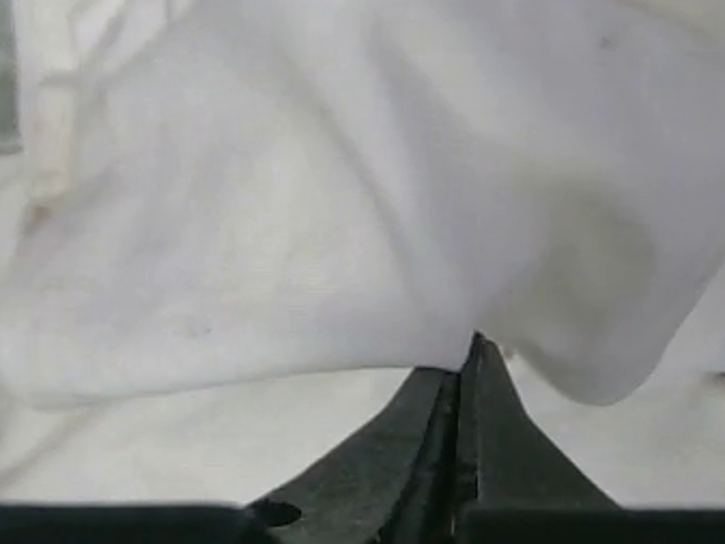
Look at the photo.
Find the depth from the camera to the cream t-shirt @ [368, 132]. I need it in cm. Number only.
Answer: 16.8
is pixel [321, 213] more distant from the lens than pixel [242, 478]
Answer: no
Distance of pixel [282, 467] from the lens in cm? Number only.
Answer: 24.2
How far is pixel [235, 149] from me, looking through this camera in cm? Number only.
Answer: 18.1
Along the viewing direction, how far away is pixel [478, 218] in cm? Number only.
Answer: 17.0
